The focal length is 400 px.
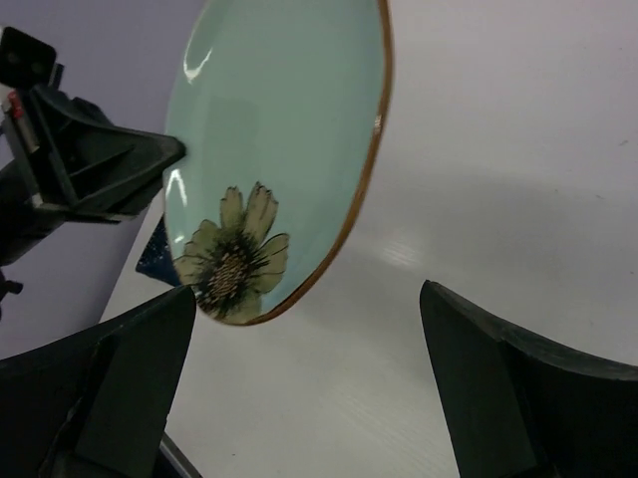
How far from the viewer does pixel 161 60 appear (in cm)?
67.2

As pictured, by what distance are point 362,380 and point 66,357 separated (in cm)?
35.1

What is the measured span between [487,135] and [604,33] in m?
0.130

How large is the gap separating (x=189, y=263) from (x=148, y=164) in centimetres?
8.5

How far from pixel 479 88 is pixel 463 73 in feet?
0.099

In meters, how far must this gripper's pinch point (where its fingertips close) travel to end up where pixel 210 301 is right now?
0.076

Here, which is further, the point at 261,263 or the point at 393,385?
the point at 393,385

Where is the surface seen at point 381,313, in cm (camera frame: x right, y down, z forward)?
(6.2, 7.3, 40.5)

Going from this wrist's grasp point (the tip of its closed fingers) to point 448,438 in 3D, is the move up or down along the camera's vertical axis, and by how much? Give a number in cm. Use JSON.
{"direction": "down", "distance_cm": 15.2}

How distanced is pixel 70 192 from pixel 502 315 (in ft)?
1.150

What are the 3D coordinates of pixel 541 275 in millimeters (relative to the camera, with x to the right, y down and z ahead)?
(188, 29, 332)

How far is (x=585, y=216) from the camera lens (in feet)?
1.067

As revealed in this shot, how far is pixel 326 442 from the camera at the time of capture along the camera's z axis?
40.2cm

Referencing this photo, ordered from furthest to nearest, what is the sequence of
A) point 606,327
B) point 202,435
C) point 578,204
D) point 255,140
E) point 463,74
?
point 202,435, point 463,74, point 578,204, point 606,327, point 255,140

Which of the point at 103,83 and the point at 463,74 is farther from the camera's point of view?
the point at 103,83

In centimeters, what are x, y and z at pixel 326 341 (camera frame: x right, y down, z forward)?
(0.6, 10.9, 43.3)

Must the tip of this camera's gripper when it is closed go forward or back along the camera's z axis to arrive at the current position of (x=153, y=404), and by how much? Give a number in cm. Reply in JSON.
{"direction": "back", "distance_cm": 3.7}

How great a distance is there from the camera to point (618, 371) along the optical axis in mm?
66

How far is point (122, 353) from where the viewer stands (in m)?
0.095

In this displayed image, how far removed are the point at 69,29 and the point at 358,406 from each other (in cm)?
64.7

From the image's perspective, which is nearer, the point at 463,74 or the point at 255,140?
the point at 255,140

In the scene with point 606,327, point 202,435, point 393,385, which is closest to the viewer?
point 606,327

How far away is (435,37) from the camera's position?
45.8cm

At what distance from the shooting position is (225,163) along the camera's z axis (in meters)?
0.225

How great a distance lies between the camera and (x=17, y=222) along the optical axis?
290 mm

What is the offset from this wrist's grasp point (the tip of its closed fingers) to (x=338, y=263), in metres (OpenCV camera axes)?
(0.025, 0.005, 0.301)

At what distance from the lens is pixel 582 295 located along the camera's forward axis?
0.312 m
